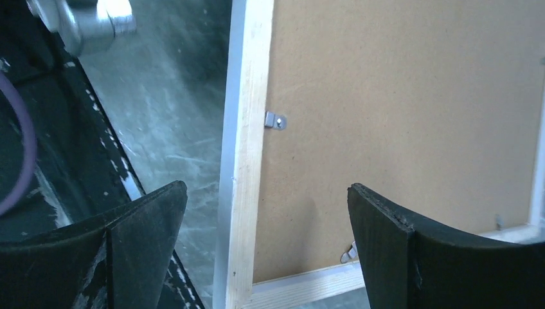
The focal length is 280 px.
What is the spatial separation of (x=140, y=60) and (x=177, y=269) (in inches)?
7.78

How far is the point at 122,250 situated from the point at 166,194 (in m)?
0.037

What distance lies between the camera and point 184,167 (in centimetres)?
26.5

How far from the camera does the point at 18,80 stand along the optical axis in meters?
0.224

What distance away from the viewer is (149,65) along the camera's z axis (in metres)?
0.251

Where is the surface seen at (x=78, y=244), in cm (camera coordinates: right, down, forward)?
(-5.0, 2.3, 7.0)

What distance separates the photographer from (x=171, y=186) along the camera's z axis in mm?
134

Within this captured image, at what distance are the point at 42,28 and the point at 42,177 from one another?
0.399ft

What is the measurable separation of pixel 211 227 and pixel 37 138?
166 mm

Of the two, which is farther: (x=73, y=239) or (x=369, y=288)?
(x=369, y=288)

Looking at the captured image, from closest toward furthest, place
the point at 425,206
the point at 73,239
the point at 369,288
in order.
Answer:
1. the point at 73,239
2. the point at 369,288
3. the point at 425,206

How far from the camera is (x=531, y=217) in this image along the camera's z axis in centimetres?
38.8

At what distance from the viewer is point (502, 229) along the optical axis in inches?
14.00

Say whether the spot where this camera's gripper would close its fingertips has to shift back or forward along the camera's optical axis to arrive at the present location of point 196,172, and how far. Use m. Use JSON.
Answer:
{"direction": "forward", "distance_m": 0.118}

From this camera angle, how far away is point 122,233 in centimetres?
8.8

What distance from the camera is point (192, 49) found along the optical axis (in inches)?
10.22

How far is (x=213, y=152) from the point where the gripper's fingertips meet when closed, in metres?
0.135

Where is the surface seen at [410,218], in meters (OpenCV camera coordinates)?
(0.044, 0.022, 0.093)

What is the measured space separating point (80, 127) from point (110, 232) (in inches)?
7.99

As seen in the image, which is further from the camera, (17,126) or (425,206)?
(425,206)

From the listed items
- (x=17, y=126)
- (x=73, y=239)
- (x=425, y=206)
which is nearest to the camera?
(x=73, y=239)

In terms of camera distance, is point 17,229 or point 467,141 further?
point 467,141

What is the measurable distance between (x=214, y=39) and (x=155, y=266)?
21.6cm

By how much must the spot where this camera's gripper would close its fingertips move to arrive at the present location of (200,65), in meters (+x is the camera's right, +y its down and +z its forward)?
(-0.067, -0.101, 0.113)

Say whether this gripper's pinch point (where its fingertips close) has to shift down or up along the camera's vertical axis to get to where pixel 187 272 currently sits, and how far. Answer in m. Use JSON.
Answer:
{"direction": "down", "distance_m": 0.098}

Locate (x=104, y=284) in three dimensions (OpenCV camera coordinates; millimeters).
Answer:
(-50, 38, 79)

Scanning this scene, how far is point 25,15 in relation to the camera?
0.221 m
